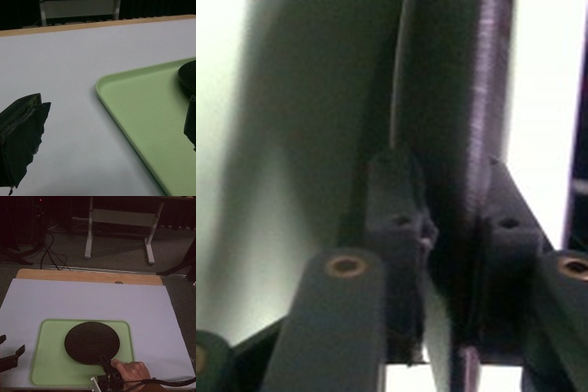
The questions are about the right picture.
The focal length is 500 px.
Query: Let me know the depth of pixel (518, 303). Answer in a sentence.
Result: Pixel (518, 303) lies at roughly 8.3 cm from the camera.
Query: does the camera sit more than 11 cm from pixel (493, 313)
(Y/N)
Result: N
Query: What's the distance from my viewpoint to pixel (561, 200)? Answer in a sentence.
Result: Pixel (561, 200) appears at a camera distance of 48.2 cm.
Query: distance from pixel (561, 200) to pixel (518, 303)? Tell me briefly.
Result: Straight-line distance, pixel (561, 200) to pixel (518, 303): 42.4 cm.
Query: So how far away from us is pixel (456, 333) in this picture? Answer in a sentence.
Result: From where the picture was taken, pixel (456, 333) is about 8.9 cm away.
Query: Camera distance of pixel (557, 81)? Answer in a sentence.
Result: Measured from the camera, pixel (557, 81) is 41.7 cm away.
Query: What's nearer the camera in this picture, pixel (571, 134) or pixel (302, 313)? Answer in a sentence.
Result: Comparing pixel (571, 134) and pixel (302, 313), the smaller distance from the camera belongs to pixel (302, 313).
